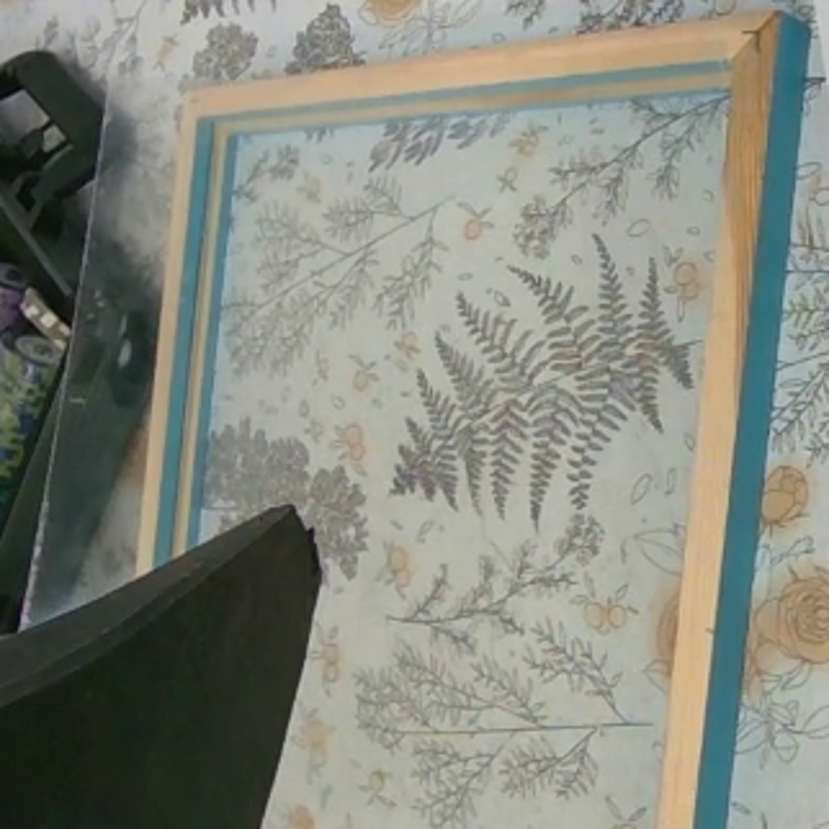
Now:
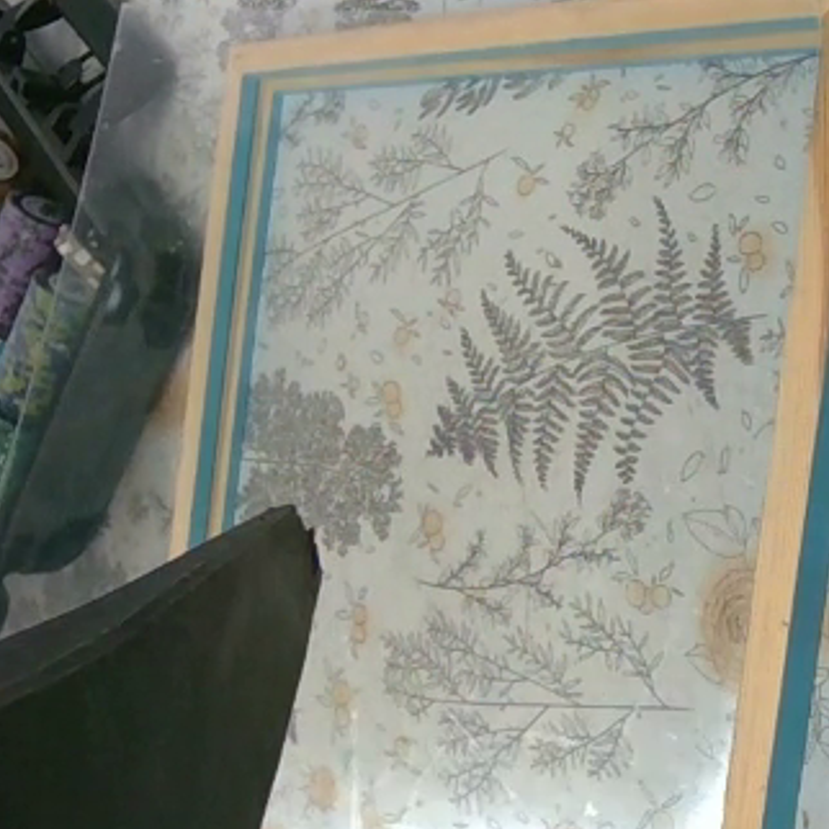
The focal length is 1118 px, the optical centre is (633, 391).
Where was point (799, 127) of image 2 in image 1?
[722, 162]
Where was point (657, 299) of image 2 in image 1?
[601, 331]
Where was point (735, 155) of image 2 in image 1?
[666, 191]
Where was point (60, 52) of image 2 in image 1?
[21, 123]
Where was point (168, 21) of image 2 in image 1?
[126, 89]
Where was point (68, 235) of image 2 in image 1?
[34, 299]
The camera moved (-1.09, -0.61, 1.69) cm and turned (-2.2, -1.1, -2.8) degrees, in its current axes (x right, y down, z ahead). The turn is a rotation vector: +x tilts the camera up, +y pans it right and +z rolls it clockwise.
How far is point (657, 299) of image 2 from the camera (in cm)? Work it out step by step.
Match in image 1: (601, 331)
Lens distortion: small
Corrected for the turn = (601, 331) rotated by (2.2, 1.1, 2.8) degrees = (626, 287)
Parallax in x = 626 − 657 = -31 px
Pixels from centre = 626 − 633 = -7 px
Depth = (focal length × move right − pixels from centre × move ahead) ÷ parallax = (1118 × (-1.09) − (-7) × 1.69) ÷ (-31) = (-1218.62 − (-11.83)) ÷ (-31) = -1206.79 ÷ (-31) = 38.9 cm
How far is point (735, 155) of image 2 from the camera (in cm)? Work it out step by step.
Match in image 1: (666, 191)
Lens distortion: small
Corrected for the turn = (666, 191) rotated by (2.2, 1.1, 2.8) degrees = (699, 149)
Parallax in x = 699 − 735 = -36 px
Pixels from centre = 699 − 633 = 66 px
Depth = (focal length × move right − pixels from centre × move ahead) ÷ parallax = (1118 × (-1.09) − 66 × 1.69) ÷ (-36) = (-1218.62 − 111.54) ÷ (-36) = -1330.16 ÷ (-36) = 36.9 cm
